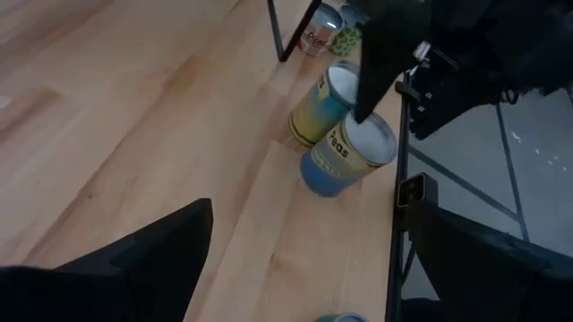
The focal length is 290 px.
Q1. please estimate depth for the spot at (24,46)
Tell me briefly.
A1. The spot at (24,46) is at a depth of 11.1 inches.

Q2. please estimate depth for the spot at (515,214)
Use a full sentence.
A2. The camera sees the spot at (515,214) at a depth of 83.5 inches.

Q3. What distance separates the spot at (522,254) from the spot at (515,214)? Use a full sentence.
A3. In the real scene, the spot at (522,254) and the spot at (515,214) are separated by 104.1 inches, point to point.

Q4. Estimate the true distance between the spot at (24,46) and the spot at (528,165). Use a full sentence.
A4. A straight line from the spot at (24,46) to the spot at (528,165) would be 130.9 inches long.

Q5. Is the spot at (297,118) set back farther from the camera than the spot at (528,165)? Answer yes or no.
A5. No

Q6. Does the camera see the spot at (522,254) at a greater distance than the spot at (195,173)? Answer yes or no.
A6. No

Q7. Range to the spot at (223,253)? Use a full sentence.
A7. The camera sees the spot at (223,253) at a depth of 11.0 inches.

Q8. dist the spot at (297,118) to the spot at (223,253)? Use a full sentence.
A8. Taking depth into account, the spot at (297,118) and the spot at (223,253) are 7.4 inches apart.

